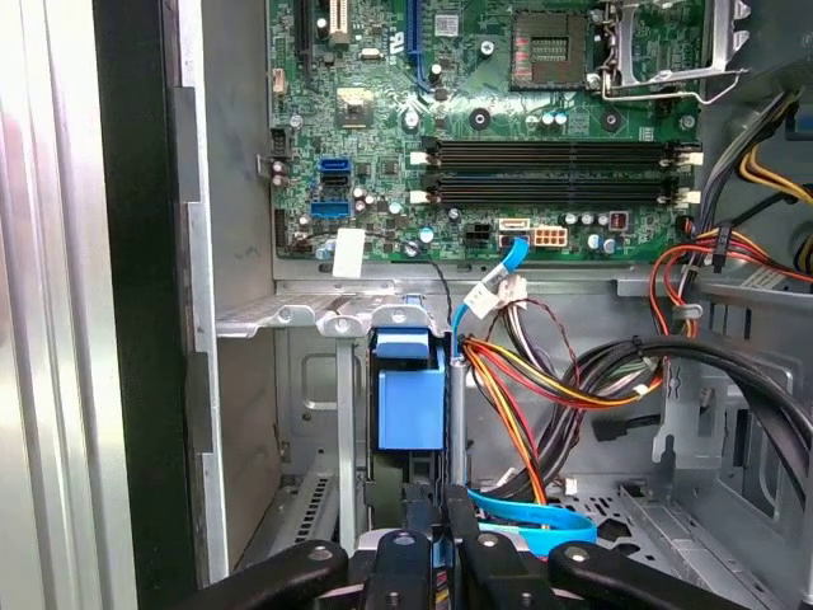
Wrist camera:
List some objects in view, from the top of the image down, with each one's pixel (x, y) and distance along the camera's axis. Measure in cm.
metal CPU socket bracket: [619, 83], 28.3 cm
green motherboard: [459, 130], 29.0 cm
black memory slot: [450, 155], 28.6 cm
black memory slot: [450, 191], 28.9 cm
red and yellow wire: [742, 248], 26.0 cm
blue flat cable: [520, 249], 25.3 cm
red and yellow wire: [508, 362], 25.1 cm
red and yellow wire: [504, 403], 25.0 cm
blue plastic drive bracket: [410, 408], 16.5 cm
black cable bundle: [785, 423], 20.8 cm
blue plastic drive bracket: [565, 525], 20.0 cm

